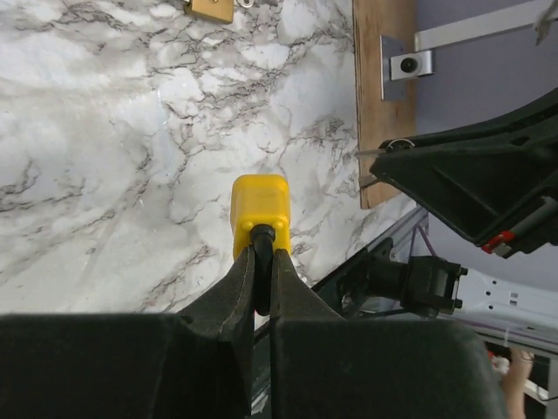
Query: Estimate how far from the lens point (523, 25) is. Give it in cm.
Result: 44.3 cm
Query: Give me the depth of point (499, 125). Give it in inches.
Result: 7.9 in
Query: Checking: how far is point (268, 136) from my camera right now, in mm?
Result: 374 mm
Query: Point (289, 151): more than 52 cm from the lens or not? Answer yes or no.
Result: no
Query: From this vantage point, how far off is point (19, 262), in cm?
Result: 20.9 cm
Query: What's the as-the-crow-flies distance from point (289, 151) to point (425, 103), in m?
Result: 0.437 m
